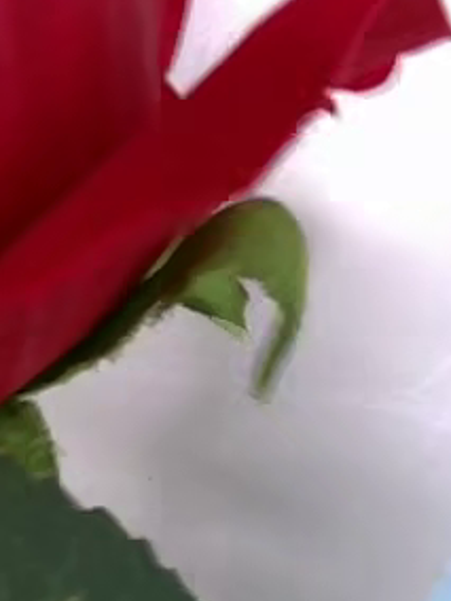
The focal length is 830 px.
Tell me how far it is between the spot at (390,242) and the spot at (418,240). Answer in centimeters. 0.3
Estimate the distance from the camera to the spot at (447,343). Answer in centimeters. 10.7
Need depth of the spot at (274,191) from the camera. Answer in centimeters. 10.5
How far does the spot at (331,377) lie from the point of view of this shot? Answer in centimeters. 10.8
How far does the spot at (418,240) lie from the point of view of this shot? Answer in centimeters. 10.6
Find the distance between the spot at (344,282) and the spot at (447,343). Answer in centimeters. 1.6
